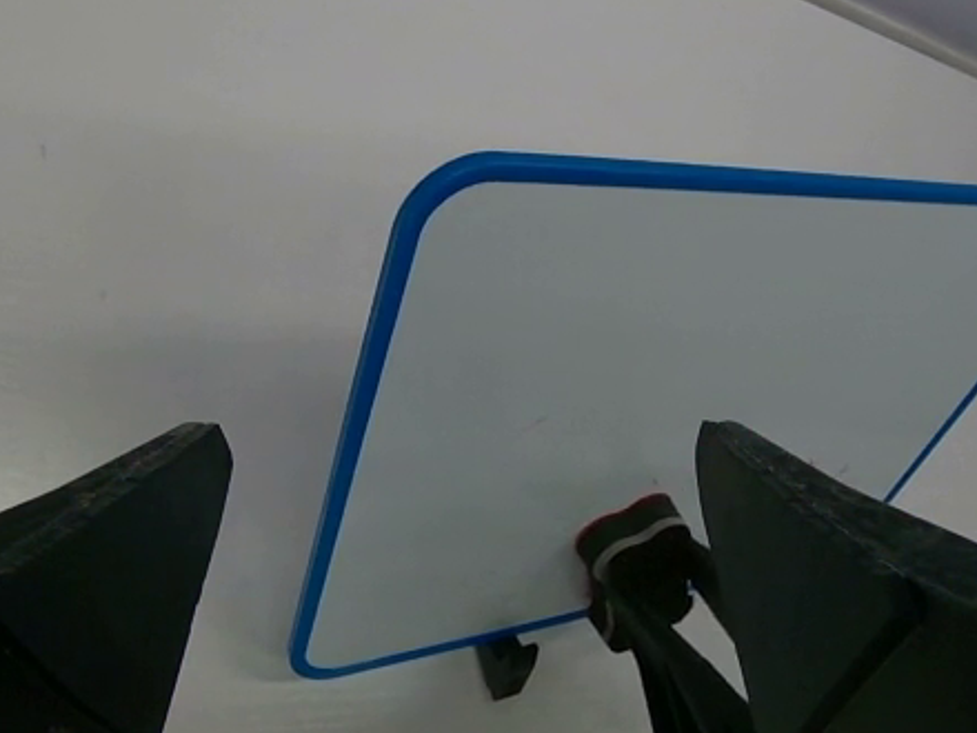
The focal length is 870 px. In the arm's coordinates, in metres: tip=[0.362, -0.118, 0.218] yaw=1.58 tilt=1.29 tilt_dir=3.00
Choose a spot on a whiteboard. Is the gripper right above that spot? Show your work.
Whiteboard: pixel (578, 309)
Where the gripper would land: (221, 563)
Error right in the picture ≈ 0.054 m
Error up in the picture ≈ 0.051 m
Picture right, in the arm's axes = (cos(yaw), sin(yaw)) = (cos(1.58), sin(1.58)) = (-0.009, 1.000)
Picture up, in the arm's axes = (-sin(yaw), cos(yaw)) = (-1.000, -0.009)
Move = error right * picture right + error up * picture up = 0.054 * (-0.009, 1.000) + 0.051 * (-1.000, -0.009) = (-0.051, 0.054) m
New position = tip + move = (0.362, -0.118) + (-0.051, 0.054) = (0.311, -0.064) m
Length of the move = sqrt((-0.051)^2 + 0.054^2) = 0.074 m
Lined up (within 0.02 m)? 0.074 >= 0.02, so no
